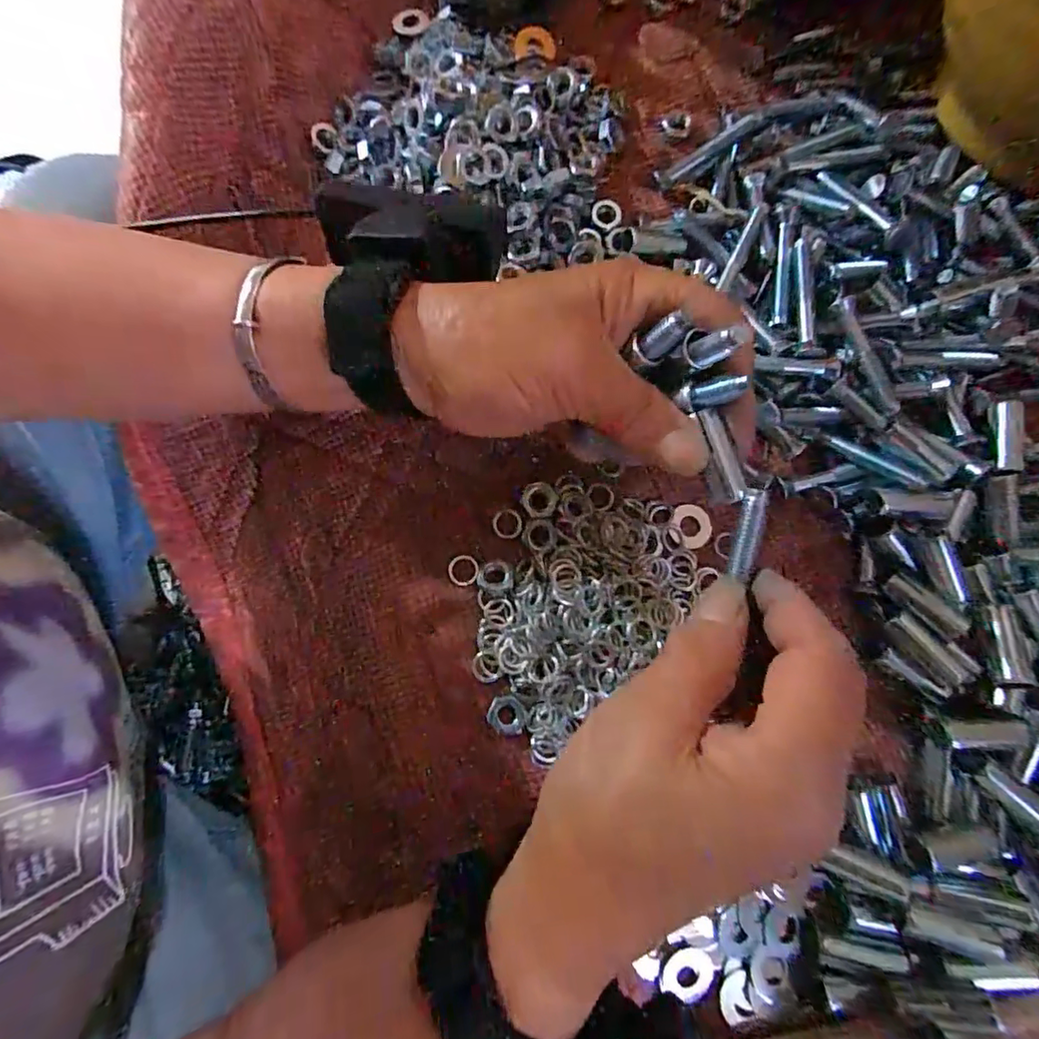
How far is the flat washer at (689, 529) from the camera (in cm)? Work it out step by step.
Endpoints: (681, 504), (705, 545)
Physical size ≈ 2.3 cm
Apparent size = √((705 - 681)² + (545 - 504)²) = 48 px
Focal length ≈ 540 px
Depth = focal length · physical size / apparent size = 540 · 2.3 / 48 = 25.9 cm
